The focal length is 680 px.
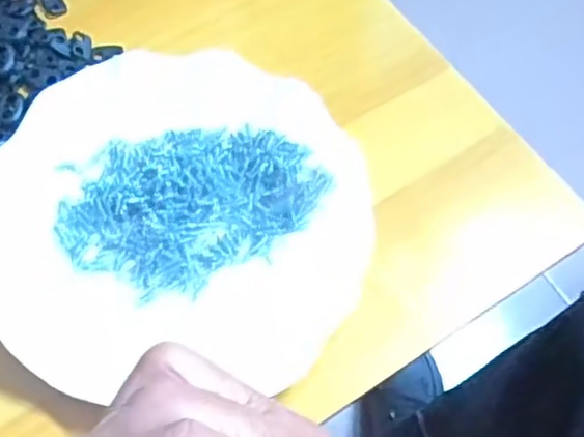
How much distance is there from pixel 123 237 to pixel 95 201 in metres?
0.024

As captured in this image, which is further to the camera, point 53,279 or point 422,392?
point 422,392

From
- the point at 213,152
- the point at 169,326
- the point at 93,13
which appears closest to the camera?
the point at 169,326

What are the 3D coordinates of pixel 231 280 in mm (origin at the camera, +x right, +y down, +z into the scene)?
(-29, 29, 324)

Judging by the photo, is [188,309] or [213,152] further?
[213,152]

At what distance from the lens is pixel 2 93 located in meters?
0.361

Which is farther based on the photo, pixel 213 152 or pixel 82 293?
pixel 213 152

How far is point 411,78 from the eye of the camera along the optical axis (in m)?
0.392

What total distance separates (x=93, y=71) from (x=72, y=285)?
4.57 inches

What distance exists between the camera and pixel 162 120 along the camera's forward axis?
35.9cm

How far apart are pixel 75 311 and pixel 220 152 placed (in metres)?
0.107

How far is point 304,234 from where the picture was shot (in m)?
0.331

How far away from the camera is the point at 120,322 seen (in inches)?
12.17

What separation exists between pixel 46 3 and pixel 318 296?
9.62 inches

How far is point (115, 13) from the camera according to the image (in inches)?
15.84

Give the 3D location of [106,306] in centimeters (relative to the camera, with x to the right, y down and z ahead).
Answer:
(-8.7, 4.1, 31.4)

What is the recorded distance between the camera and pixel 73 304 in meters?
0.311

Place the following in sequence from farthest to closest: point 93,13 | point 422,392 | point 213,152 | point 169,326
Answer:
1. point 422,392
2. point 93,13
3. point 213,152
4. point 169,326

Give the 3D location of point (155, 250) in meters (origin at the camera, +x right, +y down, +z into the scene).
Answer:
(-0.066, 0.015, 0.326)

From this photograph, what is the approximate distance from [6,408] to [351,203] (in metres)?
0.184

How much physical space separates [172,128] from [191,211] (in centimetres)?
5.2

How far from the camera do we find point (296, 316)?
31.0 centimetres

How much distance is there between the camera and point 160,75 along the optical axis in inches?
14.24
